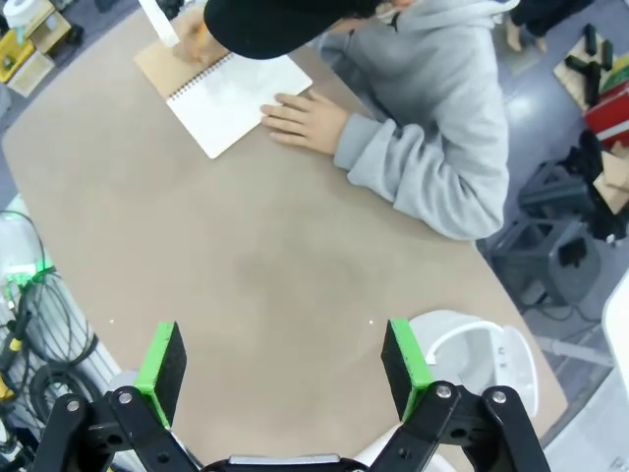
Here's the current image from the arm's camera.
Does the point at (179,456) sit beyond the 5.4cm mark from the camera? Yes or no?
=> Yes.
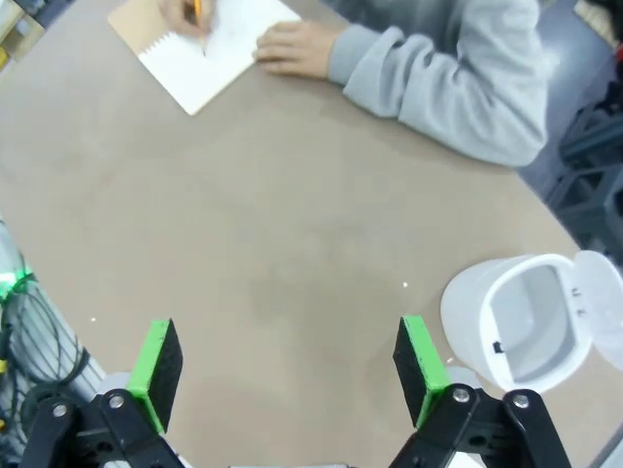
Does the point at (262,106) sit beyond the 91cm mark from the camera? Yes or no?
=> No.
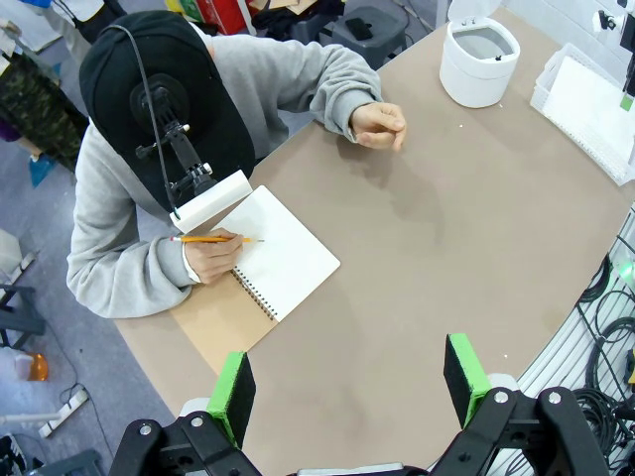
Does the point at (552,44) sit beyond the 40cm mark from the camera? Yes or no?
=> Yes.
